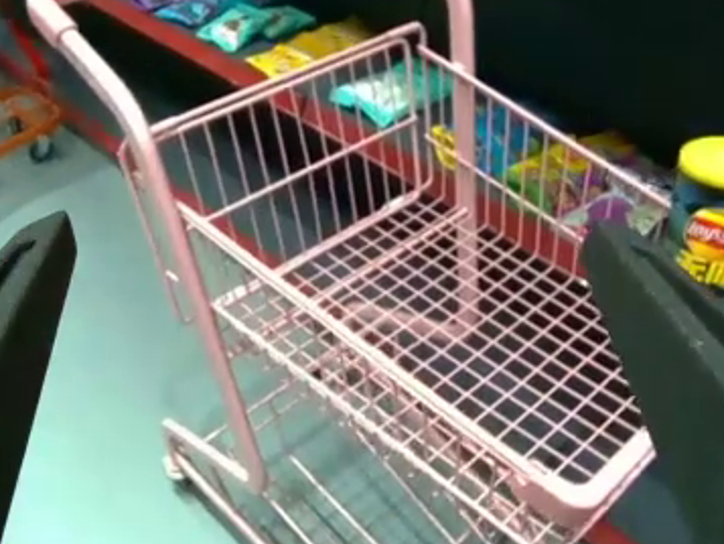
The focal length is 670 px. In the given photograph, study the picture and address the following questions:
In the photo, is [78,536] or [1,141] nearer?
[78,536]

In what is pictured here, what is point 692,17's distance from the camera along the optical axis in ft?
3.076

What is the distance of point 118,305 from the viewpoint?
4.532 feet

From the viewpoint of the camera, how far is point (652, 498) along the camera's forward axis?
3.567 feet

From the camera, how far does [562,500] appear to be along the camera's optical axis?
40.1 centimetres

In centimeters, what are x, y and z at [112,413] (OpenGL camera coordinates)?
(-47.1, -26.9, -120.5)

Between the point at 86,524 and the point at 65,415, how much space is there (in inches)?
9.06

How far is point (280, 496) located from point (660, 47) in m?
0.896

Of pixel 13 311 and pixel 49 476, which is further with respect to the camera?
pixel 49 476

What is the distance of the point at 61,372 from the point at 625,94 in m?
1.121

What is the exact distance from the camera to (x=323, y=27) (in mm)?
1298

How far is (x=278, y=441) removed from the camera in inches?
45.59

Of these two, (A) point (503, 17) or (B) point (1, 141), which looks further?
(B) point (1, 141)

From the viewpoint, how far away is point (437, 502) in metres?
1.086

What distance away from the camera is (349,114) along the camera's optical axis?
1081mm

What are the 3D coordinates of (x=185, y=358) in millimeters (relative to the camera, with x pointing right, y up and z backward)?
(-352, -174, -1292)

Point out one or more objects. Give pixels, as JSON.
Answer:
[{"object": "pink cart", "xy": [406, 299]}]

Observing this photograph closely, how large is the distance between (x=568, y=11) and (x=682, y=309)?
1.055 m
